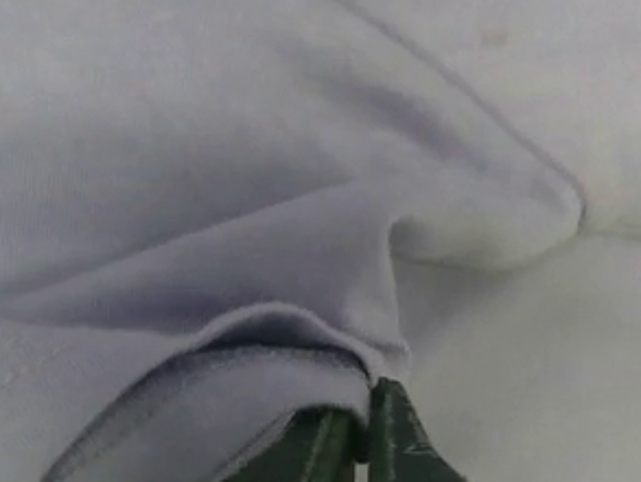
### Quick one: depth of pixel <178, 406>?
14.4cm.

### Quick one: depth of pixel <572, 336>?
19.7cm.

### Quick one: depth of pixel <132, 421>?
14.3cm.

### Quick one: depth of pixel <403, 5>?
16.7cm.

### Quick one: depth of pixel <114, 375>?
13.8cm.

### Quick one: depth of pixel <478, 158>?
17.0cm.

